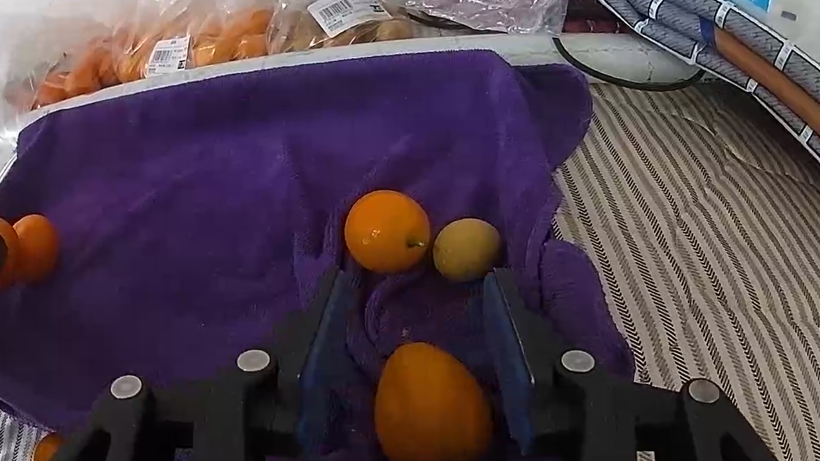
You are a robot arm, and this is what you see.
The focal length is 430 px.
To set a sponge in the opposite half of the image from the part of the towel at x=210, y=170, should the robot put it in the right or left half? Answer: right
Measuring in pixels up from the bottom edge of the photo, is the oval orange fruit at x=432, y=405 at a greater height than the small yellow fruit at x=467, y=248? Answer: no
Would the centre of the photo get closer to the towel at x=210, y=170 if the towel at x=210, y=170 were nudged slightly leftward? Answer: no
For a time-of-flight sensor at the lens, would the oval orange fruit at x=432, y=405 or the small yellow fruit at x=467, y=248 return its echo earlier? Answer the oval orange fruit at x=432, y=405 or the small yellow fruit at x=467, y=248. Answer: the oval orange fruit
Using top-left origin pixel coordinates, which of the oval orange fruit at x=432, y=405 or the small yellow fruit at x=467, y=248 has the maximum vertical coordinate? Answer: the oval orange fruit
